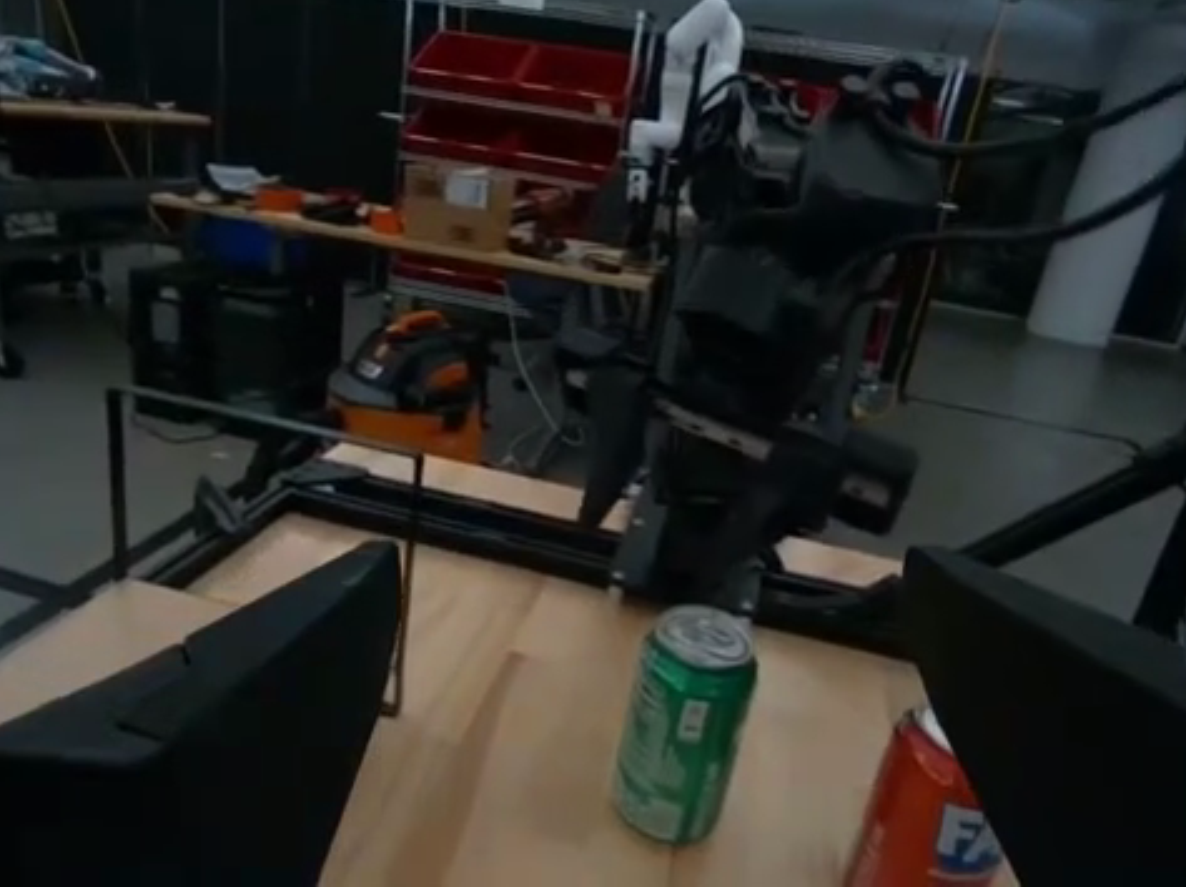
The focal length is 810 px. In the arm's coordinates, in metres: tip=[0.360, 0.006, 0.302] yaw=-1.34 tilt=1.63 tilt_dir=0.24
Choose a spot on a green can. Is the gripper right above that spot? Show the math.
Green can: at (685, 722)
Spot straight below the gripper: below the image
Gap right in the image ≈ 0.072 m
Gap up in the image ≈ 0.256 m
Image right, in the arm's axes = (cos(yaw), sin(yaw)) = (cos(-1.34), sin(-1.34)) = (0.229, -0.973)
Image up, in the arm's axes = (-sin(yaw), cos(yaw)) = (0.973, 0.229)
Move = gap right * image right + gap up * image up = 0.072 * (0.229, -0.973) + 0.256 * (0.973, 0.229) = (0.266, -0.011) m
New position = tip + move = (0.360, 0.006) + (0.266, -0.011) = (0.626, -0.005) m
Length of the move = sqrt(0.266^2 + (-0.011)^2) = 0.266 m
Lined up (within 0.02 m)? 0.266 >= 0.02, so no
